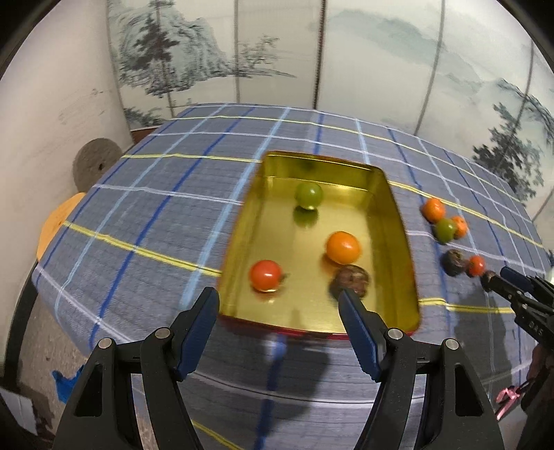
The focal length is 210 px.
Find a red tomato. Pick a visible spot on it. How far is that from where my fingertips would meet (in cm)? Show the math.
Where the fingertips would meet: pixel (277, 289), depth ≈ 13.1 cm
Red tomato: pixel (266, 274), depth ≈ 19.2 cm
Ahead = object depth - fingertip depth = 19.2 - 13.1 = 6.1 cm
Right of the fingertips ≈ -1.0 cm
Down from the fingertips ≈ 0.2 cm
Distance = sqrt(ahead^2 + right^2 + down^2) = sqrt(6.1^2 + (-1.0)^2 + 0.2^2) = 6.2 cm
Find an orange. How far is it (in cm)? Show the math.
Position in the image: (343, 249)
Edges: (337, 263), (349, 233)
Size in the image = sqrt((349 - 337)^2 + (263 - 233)^2) = 32 px
Actual size ≈ 3.4 cm
Distance = focal length * actual size / size in the image = 210 * 3.4 / 32 = 22.3 cm
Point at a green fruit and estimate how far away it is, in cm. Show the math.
Position in the image: (308, 194)
Edges: (309, 181), (309, 209)
Size in the image = 209 - 181 = 28 px
Actual size ≈ 3.5 cm
Distance = focal length * actual size / size in the image = 210 * 3.5 / 28 = 26.2 cm
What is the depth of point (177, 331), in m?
0.072
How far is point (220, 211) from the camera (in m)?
0.279
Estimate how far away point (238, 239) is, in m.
0.211
